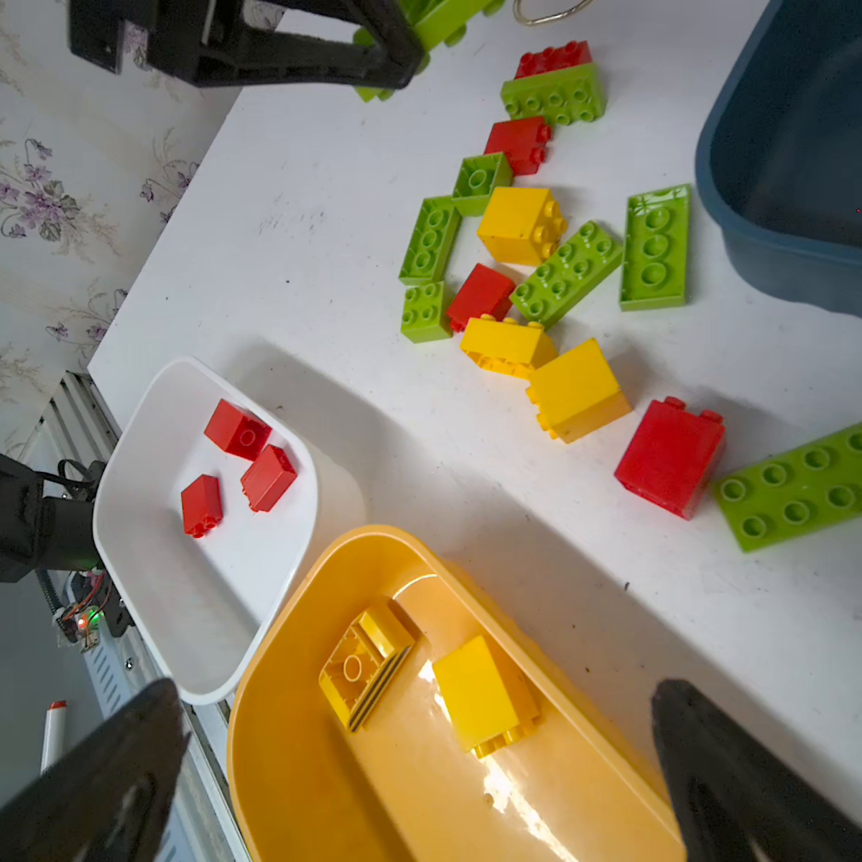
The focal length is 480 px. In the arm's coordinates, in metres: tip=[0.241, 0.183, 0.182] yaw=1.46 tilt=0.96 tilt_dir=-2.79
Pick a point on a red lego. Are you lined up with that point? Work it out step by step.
Red lego: pixel (671, 456)
Where the gripper would land if it went straight down: (604, 651)
Error right in the picture ~ 0.046 m
Error up in the picture ~ 0.077 m
Picture right, in the arm's axes = (cos(yaw), sin(yaw)) = (cos(1.46), sin(1.46)) = (0.111, 0.994)
Picture up, in the arm's axes = (-sin(yaw), cos(yaw)) = (-0.994, 0.111)
Move = error right * picture right + error up * picture up = 0.046 * (0.111, 0.994) + 0.077 * (-0.994, 0.111) = (-0.071, 0.054) m
New position = tip + move = (0.241, 0.183) + (-0.071, 0.054) = (0.170, 0.237) m
Distance to move = sqrt((-0.071)**2 + 0.054**2) = 0.089 m
Lined up (within 0.02 m)? 0.089 >= 0.02, so no
